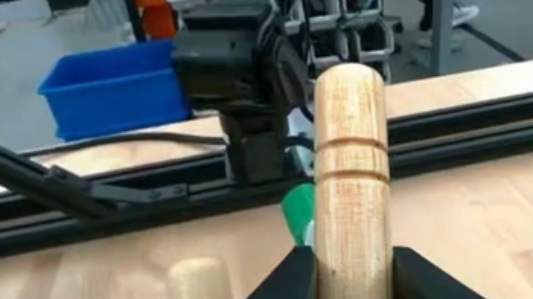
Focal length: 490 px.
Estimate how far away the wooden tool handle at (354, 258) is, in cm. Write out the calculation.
Actual size ≈ 1.5 cm
Endpoints: (316, 259), (392, 258)
Size in pixels = √((392 - 316)² + (259 - 258)²) = 76 px
Depth = focal length · actual size / size in pixels = 490 · 1.5 / 76 = 9.7 cm
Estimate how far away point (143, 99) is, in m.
1.926
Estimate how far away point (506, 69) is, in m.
0.590
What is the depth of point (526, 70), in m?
0.579
